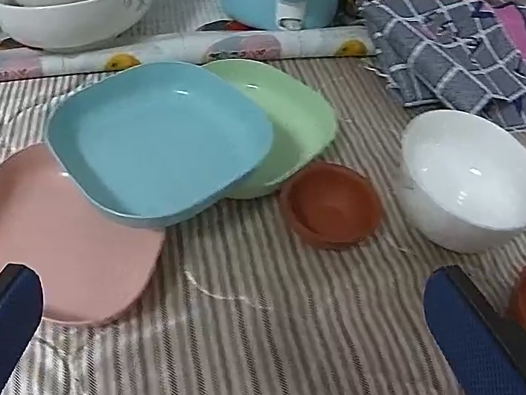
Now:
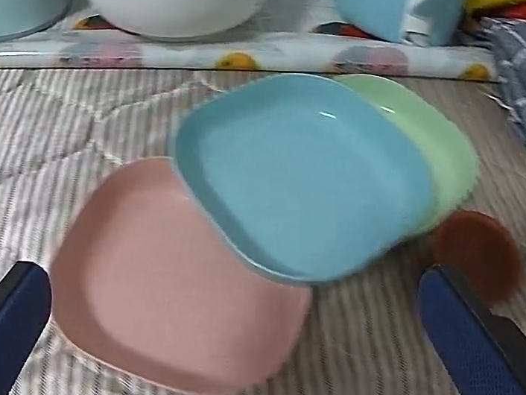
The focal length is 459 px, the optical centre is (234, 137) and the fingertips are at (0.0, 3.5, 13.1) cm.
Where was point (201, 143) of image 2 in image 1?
[73, 126]
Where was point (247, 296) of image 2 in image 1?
[112, 243]
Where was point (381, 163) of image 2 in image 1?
[233, 126]
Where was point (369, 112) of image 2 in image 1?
[222, 86]
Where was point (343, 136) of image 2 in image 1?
[198, 107]
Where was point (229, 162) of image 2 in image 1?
[97, 138]
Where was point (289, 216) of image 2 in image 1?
[147, 176]
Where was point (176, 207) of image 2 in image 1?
[58, 181]
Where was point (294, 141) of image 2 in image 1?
[155, 117]
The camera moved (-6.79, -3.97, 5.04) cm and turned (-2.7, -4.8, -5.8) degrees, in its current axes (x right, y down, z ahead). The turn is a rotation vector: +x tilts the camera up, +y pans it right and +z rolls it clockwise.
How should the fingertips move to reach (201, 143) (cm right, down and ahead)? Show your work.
Match in image 1: (73, 126)
Lens distortion: too large to triangulate
Estimated depth ~ 28.7 cm
Right of the camera = (x - centre x) * depth / focal length = (201 - 234) * 28.7 / 459 = -2.1 cm
Down from the camera = (y - centre y) * depth / focal length = (143 - 137) * 28.7 / 459 = 0.4 cm
Offset = (right, down, depth) - fingertips = (-2.1, 0.4, 28.7) - (0.0, 3.5, 13.1) = (-2.1, -3.1, 15.6) cm
Between the fingers? no
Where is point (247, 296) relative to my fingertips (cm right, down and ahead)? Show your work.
Match in image 1: (112, 243)
Lens distortion: small
Corrected for the turn = (112, 243) rotated by (2.7, 4.8, 5.8) degrees = (145, 208)
Parallax in x = 145 - 247 = -102 px
Pixels from centre = 145 - 234 = -89 px
Depth = (focal length * move right - pixels from centre * move ahead) / parallax = (459 * (-6.79) - (-89) * 5.04) / (-102) = (-3116.61 - (-448.56)) / (-102) = -2668.05 / (-102) = 26.2 cm
Right of the camera ~ 0.8 cm
Down from the camera ~ 9.4 cm
Offset = (right, down, depth) - fingertips = (0.8, 9.4, 26.2) - (0.0, 3.5, 13.1) = (0.8, 5.9, 13.1) cm
Between the fingers? no
